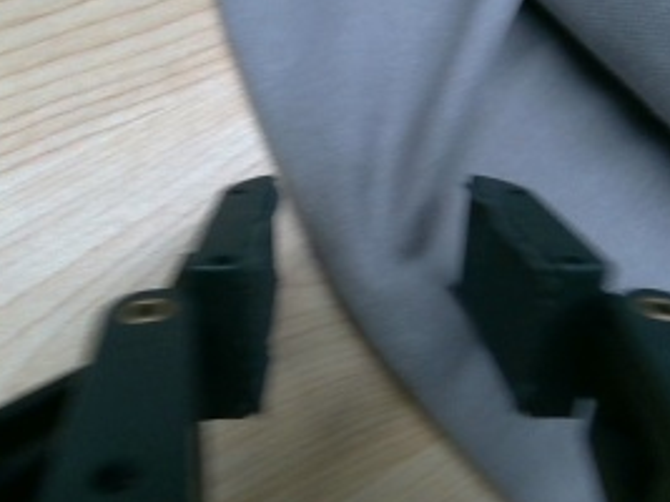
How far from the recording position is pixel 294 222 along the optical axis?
0.340 feet

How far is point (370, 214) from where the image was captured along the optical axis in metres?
0.10

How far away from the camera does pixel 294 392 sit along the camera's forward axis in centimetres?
10.7

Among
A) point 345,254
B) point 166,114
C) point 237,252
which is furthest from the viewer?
point 166,114

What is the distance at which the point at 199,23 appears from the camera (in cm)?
13.4

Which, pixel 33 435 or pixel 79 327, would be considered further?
pixel 79 327

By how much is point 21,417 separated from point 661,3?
14.7cm

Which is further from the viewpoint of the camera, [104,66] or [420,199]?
[104,66]

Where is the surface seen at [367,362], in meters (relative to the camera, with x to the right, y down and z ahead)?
(0.006, 0.022, 0.107)

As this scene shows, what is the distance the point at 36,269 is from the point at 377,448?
0.08m

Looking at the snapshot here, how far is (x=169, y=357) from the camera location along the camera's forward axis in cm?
6.4

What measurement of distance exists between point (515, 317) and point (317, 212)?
1.58 inches

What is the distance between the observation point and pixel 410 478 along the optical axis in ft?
0.34

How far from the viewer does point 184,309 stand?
72mm

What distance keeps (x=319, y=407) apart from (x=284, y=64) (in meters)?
0.08

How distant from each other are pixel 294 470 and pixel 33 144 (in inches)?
3.57

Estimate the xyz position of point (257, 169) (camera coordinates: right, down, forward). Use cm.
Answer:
(-1.8, -1.8, 12.3)

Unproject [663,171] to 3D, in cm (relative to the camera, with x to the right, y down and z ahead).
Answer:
(7.2, -1.7, 11.9)

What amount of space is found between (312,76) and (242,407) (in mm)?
71

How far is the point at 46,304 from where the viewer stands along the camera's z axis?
0.11 m

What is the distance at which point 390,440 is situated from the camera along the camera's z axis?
10.5cm

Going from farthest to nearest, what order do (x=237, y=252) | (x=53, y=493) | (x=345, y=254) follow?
(x=345, y=254), (x=237, y=252), (x=53, y=493)

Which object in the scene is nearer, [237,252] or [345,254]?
[237,252]
